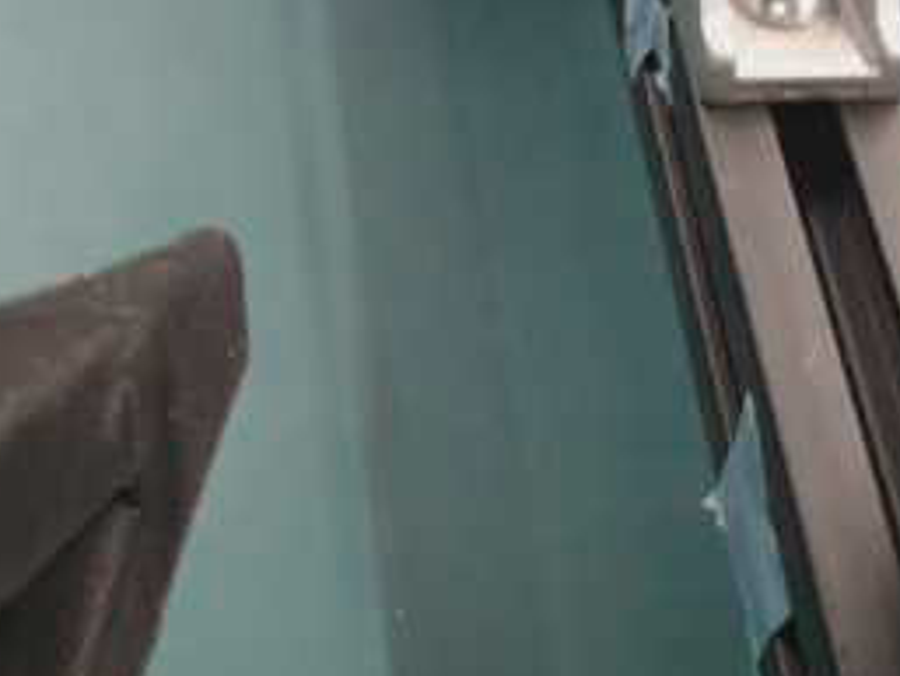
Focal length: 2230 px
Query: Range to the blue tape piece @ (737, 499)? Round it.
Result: 18 centimeters
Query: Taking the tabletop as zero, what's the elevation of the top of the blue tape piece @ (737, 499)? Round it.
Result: 3 centimeters
